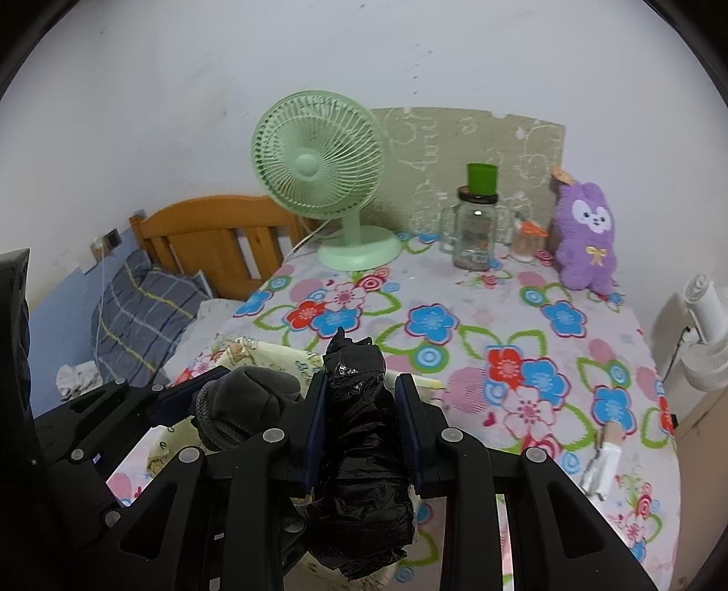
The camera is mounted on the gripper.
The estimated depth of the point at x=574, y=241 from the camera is thirty-eight centimetres.
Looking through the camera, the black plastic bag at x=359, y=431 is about ten centimetres away.
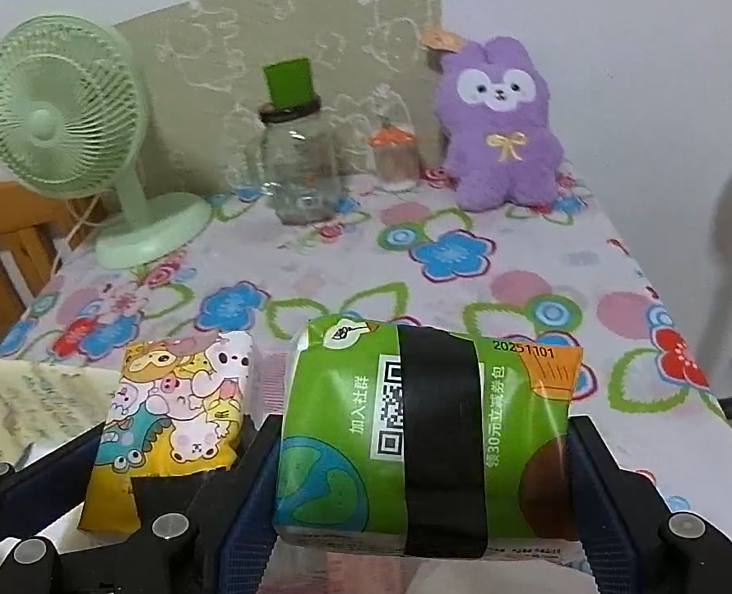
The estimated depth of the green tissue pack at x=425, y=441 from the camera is ten centimetres.
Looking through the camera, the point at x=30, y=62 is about thirty-nine centimetres away.
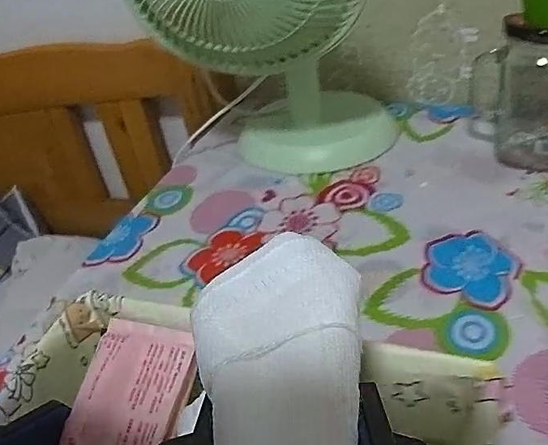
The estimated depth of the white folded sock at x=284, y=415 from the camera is nine centimetres.
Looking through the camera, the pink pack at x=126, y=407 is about fifteen centimetres away.
